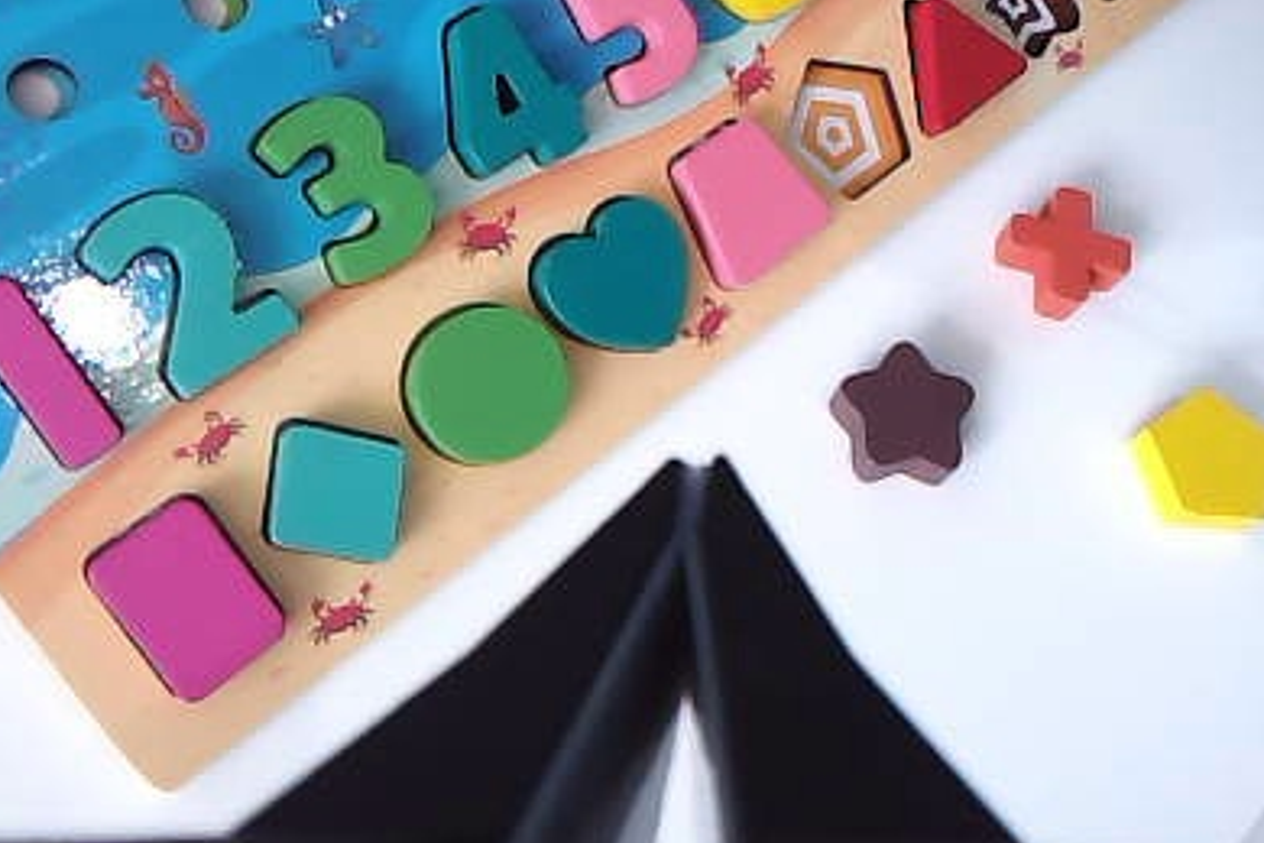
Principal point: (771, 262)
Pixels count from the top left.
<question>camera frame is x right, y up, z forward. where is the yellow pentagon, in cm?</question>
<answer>(11.0, -4.8, 36.9)</answer>
